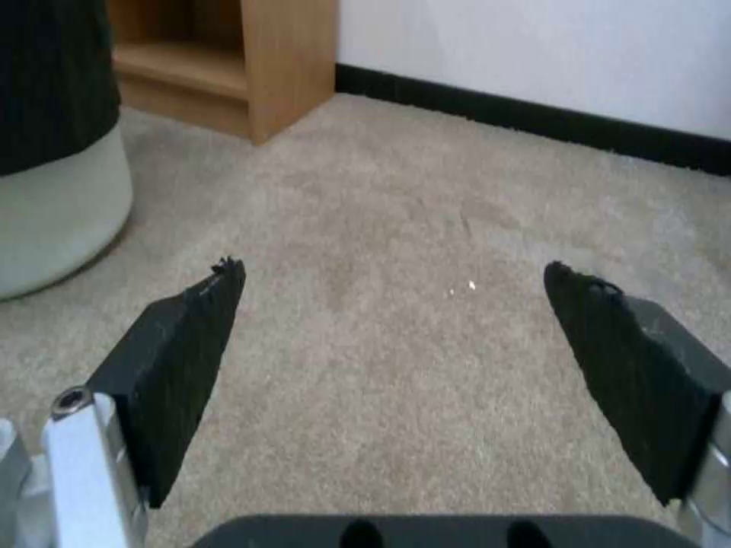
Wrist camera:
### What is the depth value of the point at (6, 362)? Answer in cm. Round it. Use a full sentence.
The distance from the camera to the point at (6, 362) is 29 cm.

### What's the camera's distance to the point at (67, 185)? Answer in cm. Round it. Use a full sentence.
The image puts the point at (67, 185) at a depth of 34 cm.

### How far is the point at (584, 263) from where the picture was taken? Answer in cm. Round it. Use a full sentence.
Measured from the camera, the point at (584, 263) is 45 cm away.

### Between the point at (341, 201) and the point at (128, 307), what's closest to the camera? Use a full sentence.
The point at (341, 201) and the point at (128, 307) differ in depth, and the closer of them is the point at (128, 307).

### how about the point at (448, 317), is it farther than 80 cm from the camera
No

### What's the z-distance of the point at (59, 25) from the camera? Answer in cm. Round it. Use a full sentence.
Measured from the camera, the point at (59, 25) is 30 cm away.

